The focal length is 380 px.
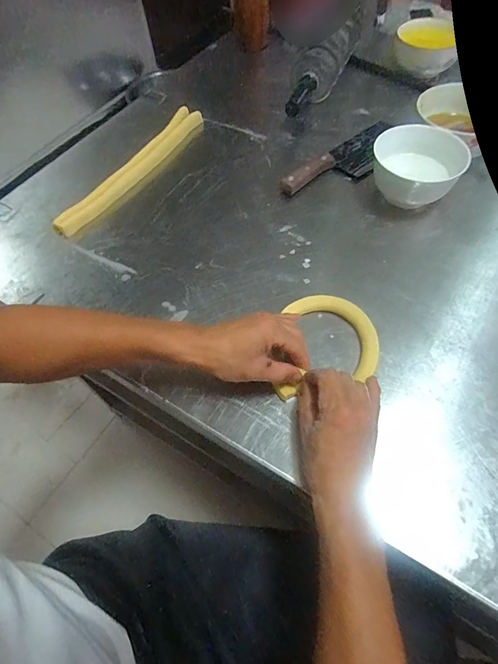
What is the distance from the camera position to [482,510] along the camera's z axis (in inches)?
15.42

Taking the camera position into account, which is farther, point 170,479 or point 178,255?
point 170,479

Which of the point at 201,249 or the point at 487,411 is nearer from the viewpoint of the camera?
the point at 487,411

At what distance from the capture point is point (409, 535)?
382 millimetres

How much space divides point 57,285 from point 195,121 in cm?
46.3

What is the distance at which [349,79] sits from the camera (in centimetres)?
87.9

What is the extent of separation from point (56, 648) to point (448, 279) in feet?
1.958

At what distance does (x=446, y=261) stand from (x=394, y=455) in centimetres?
32.3

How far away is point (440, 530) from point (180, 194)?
630 millimetres

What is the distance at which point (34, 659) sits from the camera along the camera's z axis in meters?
0.248

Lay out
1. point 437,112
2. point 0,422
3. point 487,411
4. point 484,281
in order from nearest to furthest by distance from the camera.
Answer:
point 487,411
point 484,281
point 437,112
point 0,422

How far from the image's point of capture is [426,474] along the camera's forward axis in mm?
413

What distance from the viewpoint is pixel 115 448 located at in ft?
4.191

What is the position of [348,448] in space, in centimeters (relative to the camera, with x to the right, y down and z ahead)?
(9.3, 10.9, 35.6)

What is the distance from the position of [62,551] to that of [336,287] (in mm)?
529

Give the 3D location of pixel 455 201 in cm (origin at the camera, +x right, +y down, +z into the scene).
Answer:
(36.1, -22.9, 66.6)

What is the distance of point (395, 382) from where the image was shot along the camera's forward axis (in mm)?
469

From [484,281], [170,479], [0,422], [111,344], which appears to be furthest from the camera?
[0,422]

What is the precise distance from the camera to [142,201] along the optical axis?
2.236 feet

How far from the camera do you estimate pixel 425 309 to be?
527mm

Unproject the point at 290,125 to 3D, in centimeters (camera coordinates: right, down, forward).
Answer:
(8.8, -44.1, 81.3)

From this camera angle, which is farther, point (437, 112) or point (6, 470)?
point (6, 470)

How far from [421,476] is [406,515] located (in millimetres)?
45
